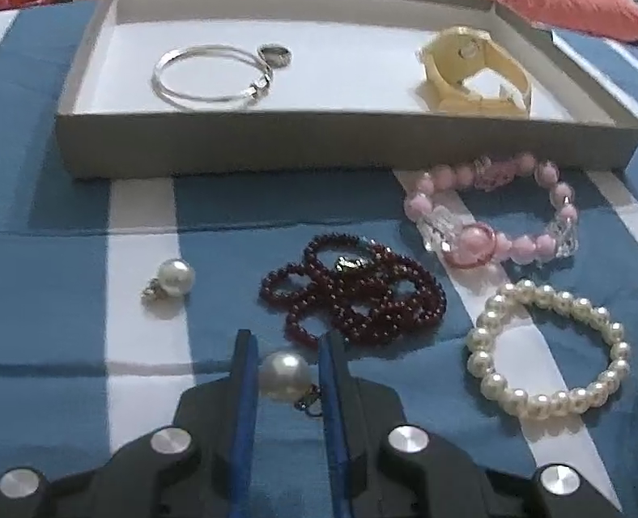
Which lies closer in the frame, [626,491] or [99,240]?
[626,491]

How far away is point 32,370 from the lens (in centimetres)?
14.2

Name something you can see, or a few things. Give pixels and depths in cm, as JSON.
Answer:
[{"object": "tray", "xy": [347, 162], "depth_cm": 22.8}, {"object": "pearl", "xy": [282, 375], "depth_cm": 12.3}]

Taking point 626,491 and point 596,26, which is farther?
point 596,26

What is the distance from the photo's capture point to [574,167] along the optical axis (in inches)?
10.52

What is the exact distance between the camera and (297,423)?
0.148 m

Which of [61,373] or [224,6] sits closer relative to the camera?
[61,373]

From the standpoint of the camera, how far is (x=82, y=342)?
153mm

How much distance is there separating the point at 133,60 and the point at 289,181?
147 millimetres

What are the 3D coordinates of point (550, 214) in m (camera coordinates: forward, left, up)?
(0.236, -0.120, 0.021)

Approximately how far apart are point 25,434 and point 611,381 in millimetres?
206

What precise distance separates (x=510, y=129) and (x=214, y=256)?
0.156 metres

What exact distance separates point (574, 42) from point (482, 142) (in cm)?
34.8

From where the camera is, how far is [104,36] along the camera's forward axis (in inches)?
10.71

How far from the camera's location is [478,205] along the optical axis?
0.760 feet

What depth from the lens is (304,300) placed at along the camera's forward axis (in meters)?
0.177

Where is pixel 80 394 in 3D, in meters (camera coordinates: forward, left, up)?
(0.141, 0.074, -0.044)

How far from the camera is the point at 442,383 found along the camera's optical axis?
6.50 inches
